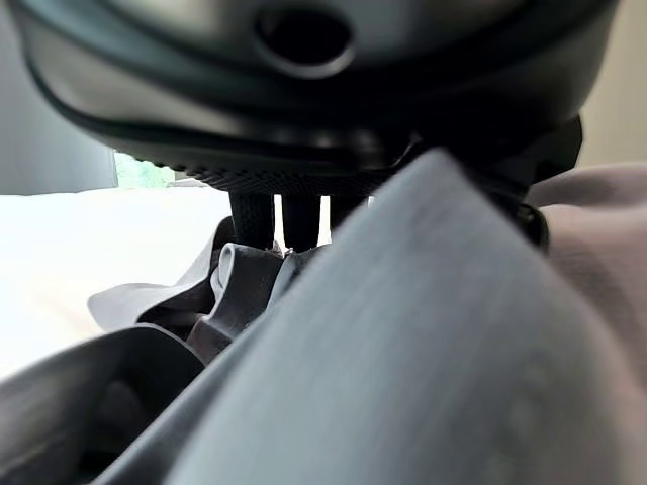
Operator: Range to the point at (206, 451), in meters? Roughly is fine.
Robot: 0.06 meters
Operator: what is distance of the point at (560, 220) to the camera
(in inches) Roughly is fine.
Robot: 3 inches
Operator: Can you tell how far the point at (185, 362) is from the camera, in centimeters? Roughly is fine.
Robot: 10 centimeters
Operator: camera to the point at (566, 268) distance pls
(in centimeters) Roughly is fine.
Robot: 9 centimeters
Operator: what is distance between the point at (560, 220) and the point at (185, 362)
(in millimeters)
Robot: 119 millimeters
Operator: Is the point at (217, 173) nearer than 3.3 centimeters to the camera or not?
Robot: No
